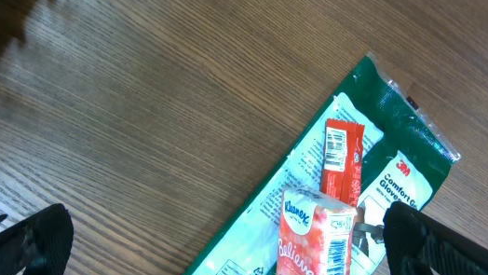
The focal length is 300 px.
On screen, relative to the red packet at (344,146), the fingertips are lower.
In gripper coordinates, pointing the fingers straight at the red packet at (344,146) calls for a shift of 3.4 inches right and 2.0 inches down.
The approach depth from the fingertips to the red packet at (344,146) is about 4.9 inches.
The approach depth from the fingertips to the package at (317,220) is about 2.7 inches.
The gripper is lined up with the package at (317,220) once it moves 2.2 inches right and 2.8 inches down.
